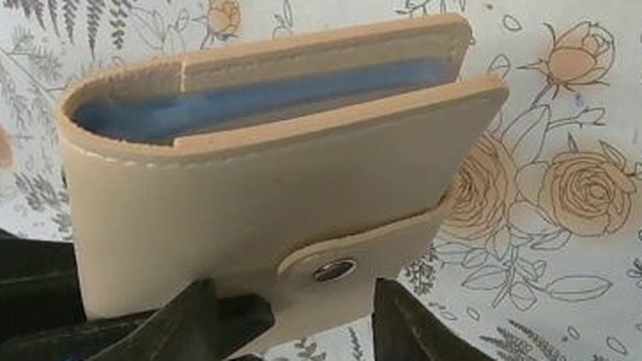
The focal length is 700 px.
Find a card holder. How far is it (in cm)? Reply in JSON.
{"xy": [296, 193], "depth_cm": 12.3}
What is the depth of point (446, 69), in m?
0.13
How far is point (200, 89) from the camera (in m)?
0.11
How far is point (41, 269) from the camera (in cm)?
14.6
